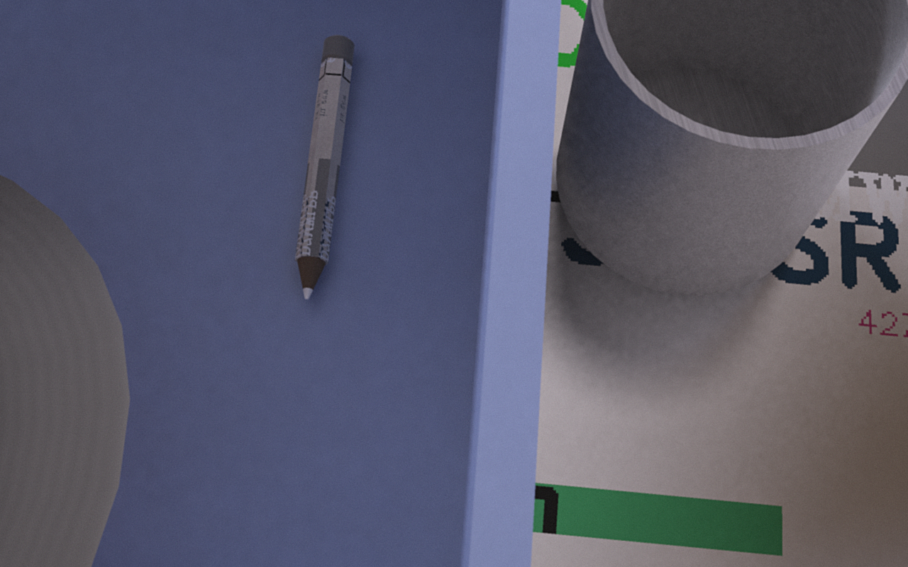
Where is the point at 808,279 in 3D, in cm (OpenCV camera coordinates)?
(10.7, -0.1, 37.0)

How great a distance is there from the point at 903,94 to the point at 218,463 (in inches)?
9.60

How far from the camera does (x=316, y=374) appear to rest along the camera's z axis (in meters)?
0.354

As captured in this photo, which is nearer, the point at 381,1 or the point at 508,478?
the point at 508,478

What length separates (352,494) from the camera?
0.341m

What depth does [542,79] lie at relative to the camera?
0.198m

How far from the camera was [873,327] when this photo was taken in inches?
14.37

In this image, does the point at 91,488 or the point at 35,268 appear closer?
the point at 91,488

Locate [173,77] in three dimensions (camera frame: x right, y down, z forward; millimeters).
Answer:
(-89, -65, 390)

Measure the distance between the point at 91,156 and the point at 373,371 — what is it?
0.112 meters

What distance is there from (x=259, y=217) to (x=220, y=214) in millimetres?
12

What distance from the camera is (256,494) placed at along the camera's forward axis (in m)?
0.340

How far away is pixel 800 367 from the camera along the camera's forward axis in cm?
36.0

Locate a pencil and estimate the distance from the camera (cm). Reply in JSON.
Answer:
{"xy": [324, 160], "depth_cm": 36.9}

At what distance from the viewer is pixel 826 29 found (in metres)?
0.344

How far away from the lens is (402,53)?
0.395 m

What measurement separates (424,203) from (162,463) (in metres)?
0.109

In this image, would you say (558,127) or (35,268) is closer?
(35,268)
